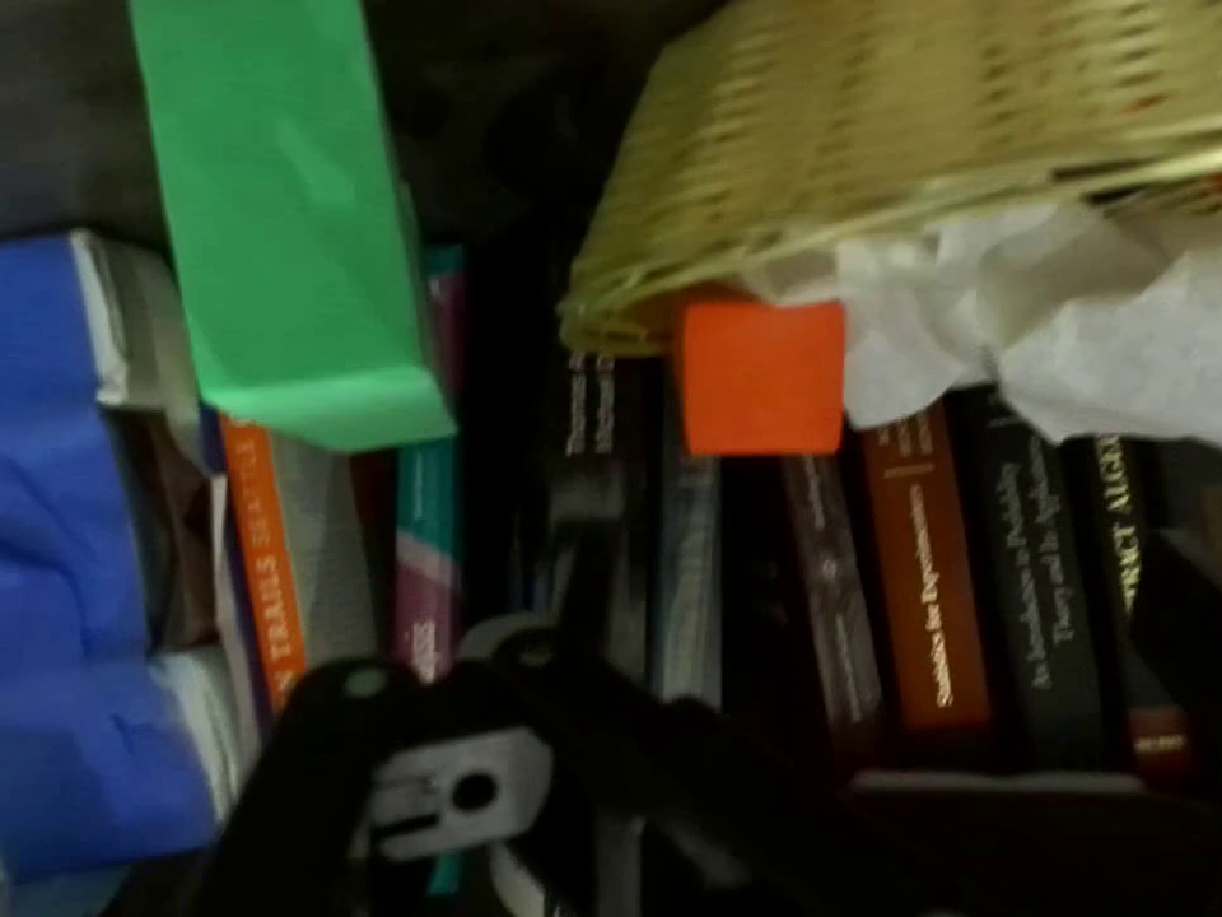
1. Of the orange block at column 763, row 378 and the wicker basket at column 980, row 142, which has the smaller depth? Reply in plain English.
The wicker basket is closer.
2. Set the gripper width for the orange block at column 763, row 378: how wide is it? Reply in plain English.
3.7 centimetres
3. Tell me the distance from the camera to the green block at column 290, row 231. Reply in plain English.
It's roughly 15.5 centimetres from the lens.
